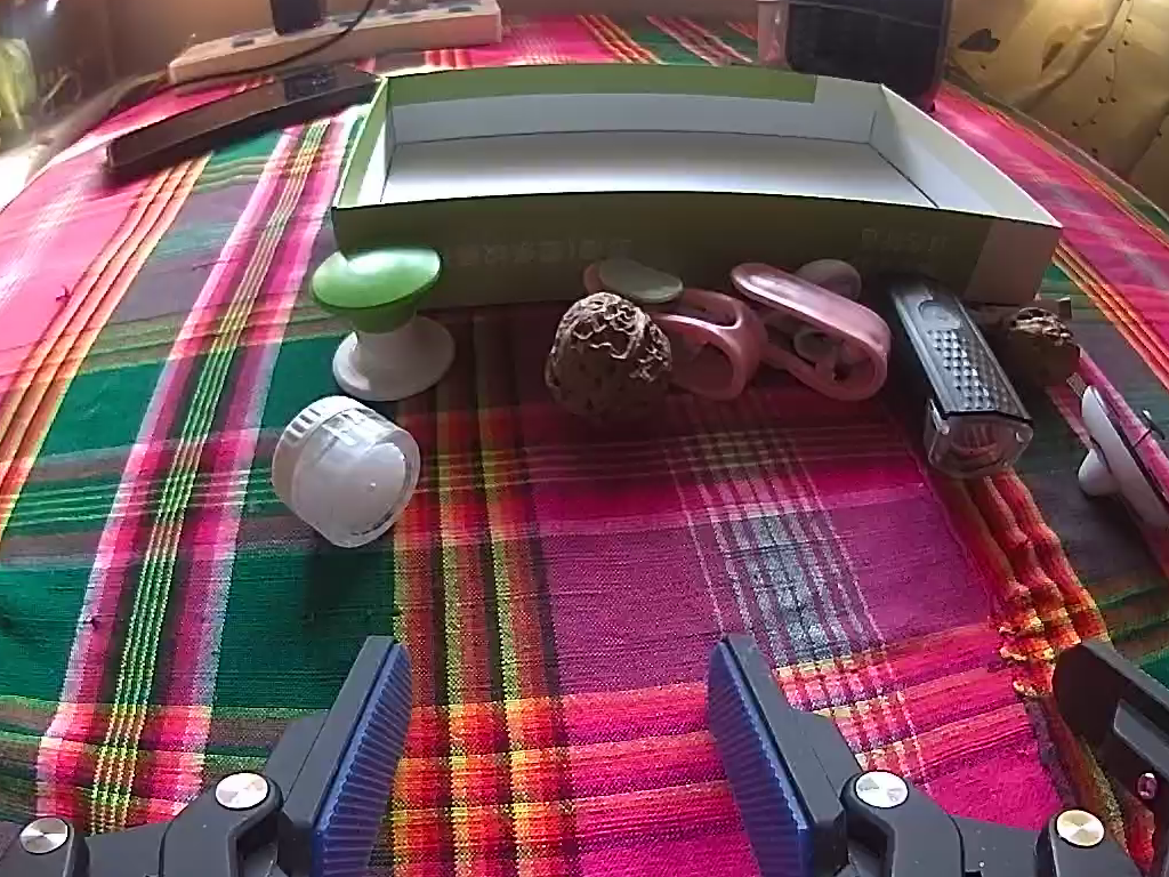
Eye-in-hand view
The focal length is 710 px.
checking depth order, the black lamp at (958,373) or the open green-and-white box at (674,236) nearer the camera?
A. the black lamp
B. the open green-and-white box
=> A.
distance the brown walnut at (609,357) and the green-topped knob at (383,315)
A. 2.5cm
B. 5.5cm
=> B.
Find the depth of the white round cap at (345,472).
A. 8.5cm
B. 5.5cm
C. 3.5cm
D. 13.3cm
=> D.
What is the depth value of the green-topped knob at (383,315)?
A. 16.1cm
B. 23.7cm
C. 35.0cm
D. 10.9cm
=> A.
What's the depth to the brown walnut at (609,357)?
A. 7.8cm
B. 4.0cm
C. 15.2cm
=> C.
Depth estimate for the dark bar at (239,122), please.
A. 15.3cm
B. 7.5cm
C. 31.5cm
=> C.
